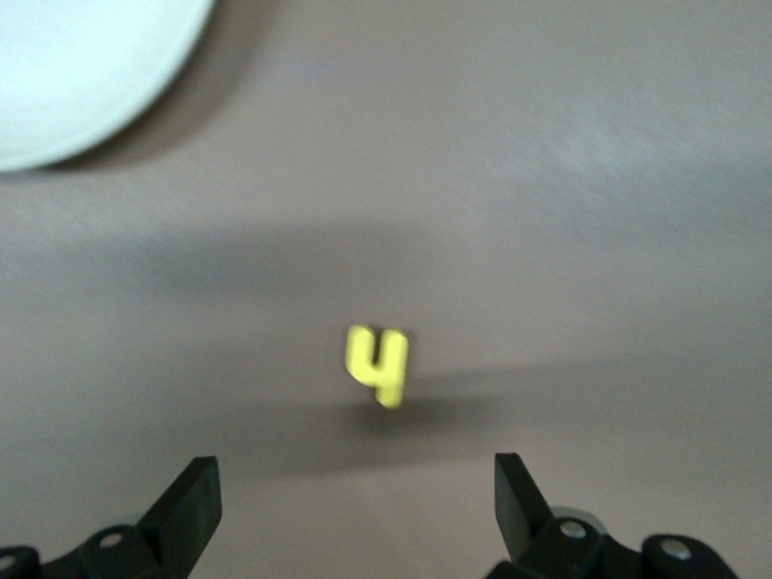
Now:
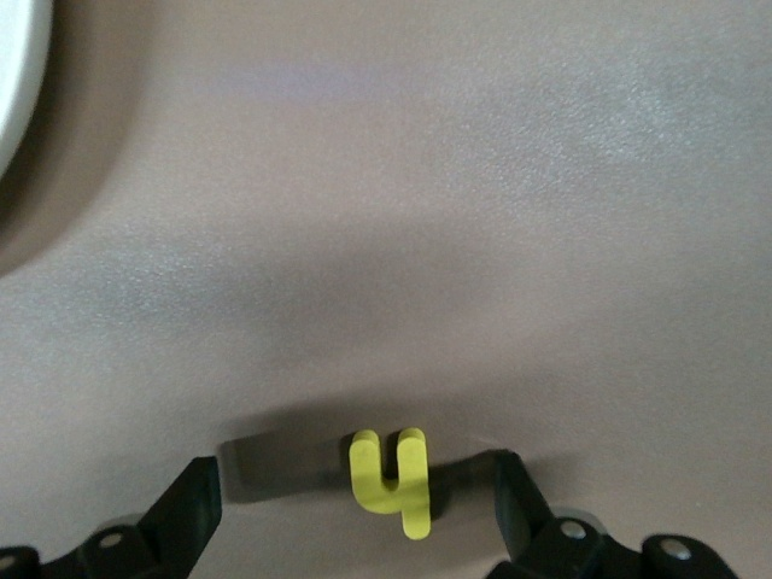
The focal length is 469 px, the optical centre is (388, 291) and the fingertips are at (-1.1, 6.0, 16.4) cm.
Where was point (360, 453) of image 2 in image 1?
[358, 336]
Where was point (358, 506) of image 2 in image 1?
[348, 376]
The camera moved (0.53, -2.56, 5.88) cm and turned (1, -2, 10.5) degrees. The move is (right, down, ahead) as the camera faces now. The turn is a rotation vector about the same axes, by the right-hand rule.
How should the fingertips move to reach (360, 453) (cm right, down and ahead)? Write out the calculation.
In image 1: (358, 336)
Lens distortion: small
With the camera's turn undone = (358, 336) rotated by (-1, 2, -10.5) degrees = (384, 347)
Shift in y = 347 - 453 = -106 px
Pixels from centre = 347 - 291 = 56 px
Depth = (focal length · move down - pixels from centre · move ahead) / shift = (469 · (-2.56) - 56 · 5.88) / (-106) = (-1200.64 - 329.28) / (-106) = -1529.92 / (-106) = 14.4 cm
Right of the camera = (x - centre x) · depth / focal length = (360 - 388) · 14.4 / 469 = -0.9 cm
Down from the camera = (y - centre y) · depth / focal length = (453 - 291) · 14.4 / 469 = 5.0 cm
Offset = (right, down, depth) - fingertips = (-0.9, 5.0, 14.4) - (-1.1, 6.0, 16.4) = (0.2, -1.0, -2.0) cm
Between the fingers? maybe
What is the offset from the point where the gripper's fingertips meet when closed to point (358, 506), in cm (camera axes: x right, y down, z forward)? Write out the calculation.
In image 1: (348, 376)
Lens distortion: small
With the camera's turn undone = (348, 376) rotated by (-1, 2, -10.5) degrees = (381, 389)
Shift in y = 389 - 506 = -117 px
Pixels from centre = 389 - 291 = 98 px
Depth = (focal length · move down - pixels from centre · move ahead) / shift = (469 · (-2.56) - 98 · 5.88) / (-117) = (-1200.64 - 576.24) / (-117) = -1776.88 / (-117) = 15.2 cm
Right of the camera = (x - centre x) · depth / focal length = (358 - 388) · 15.2 / 469 = -1.0 cm
Down from the camera = (y - centre y) · depth / focal length = (506 - 291) · 15.2 / 469 = 7.0 cm
Offset = (right, down, depth) - fingertips = (-1.0, 7.0, 15.2) - (-1.1, 6.0, 16.4) = (0.1, 1.0, -1.2) cm
Between the fingers? yes
